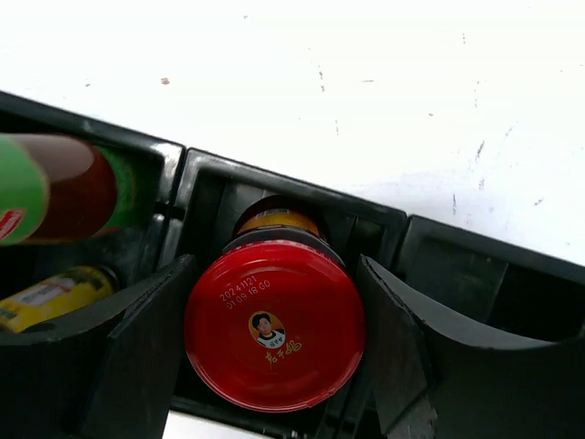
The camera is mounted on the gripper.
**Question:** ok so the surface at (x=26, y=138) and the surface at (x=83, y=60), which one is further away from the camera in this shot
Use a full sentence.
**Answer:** For the surface at (x=26, y=138) versus the surface at (x=83, y=60), the deeper object is the surface at (x=83, y=60).

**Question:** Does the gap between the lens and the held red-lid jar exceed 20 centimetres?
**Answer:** No

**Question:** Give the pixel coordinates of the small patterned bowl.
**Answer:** I can't tell, because I don't see any small patterned bowl.

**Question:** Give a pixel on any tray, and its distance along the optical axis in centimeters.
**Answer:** (x=457, y=265), 26.8 centimetres

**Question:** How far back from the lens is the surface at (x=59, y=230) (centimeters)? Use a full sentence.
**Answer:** The picture puts the surface at (x=59, y=230) at a depth of 15.1 centimetres.

